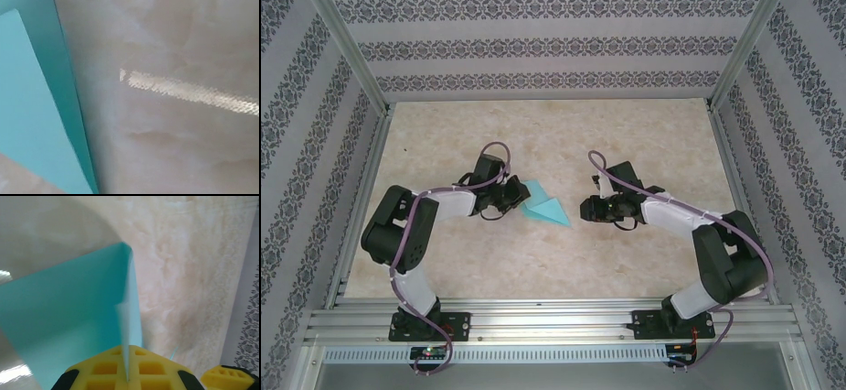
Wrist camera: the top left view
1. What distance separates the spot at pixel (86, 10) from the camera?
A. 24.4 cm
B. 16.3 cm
B.
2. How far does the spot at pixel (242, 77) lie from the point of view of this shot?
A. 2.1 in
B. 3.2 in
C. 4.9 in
C.
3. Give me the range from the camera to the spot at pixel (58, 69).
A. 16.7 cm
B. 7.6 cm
A.
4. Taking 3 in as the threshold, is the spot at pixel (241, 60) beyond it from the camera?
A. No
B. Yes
B.
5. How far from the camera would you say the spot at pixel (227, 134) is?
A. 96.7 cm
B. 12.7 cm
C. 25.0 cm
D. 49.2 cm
B.
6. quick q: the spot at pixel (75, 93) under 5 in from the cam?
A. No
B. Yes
A.
